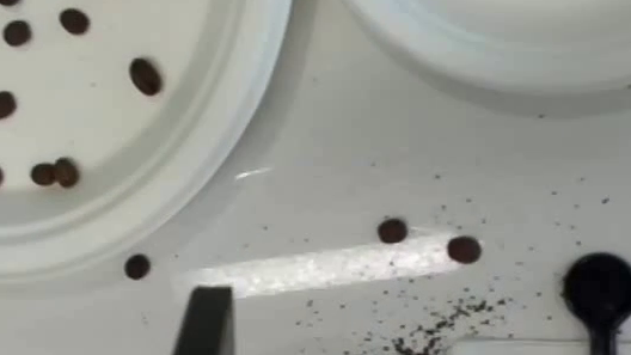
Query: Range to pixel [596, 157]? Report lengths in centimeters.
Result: Estimated at 26 centimeters.
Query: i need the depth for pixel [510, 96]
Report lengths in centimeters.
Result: Looks like 26 centimeters.
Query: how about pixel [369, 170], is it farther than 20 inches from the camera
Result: nope
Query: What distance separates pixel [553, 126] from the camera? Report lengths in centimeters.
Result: 26 centimeters.
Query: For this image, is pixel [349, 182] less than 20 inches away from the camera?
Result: yep
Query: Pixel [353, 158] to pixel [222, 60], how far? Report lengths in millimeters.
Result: Estimated: 50 millimeters.
